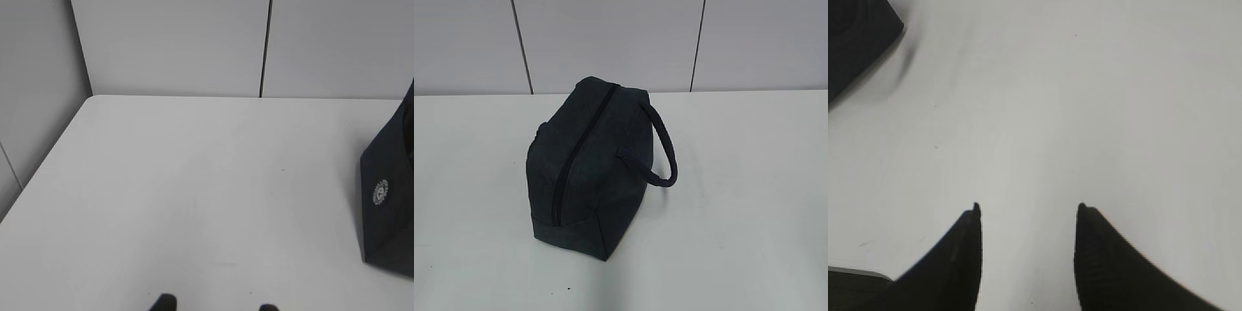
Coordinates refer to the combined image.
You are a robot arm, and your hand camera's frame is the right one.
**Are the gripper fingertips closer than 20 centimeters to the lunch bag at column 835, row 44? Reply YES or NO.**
NO

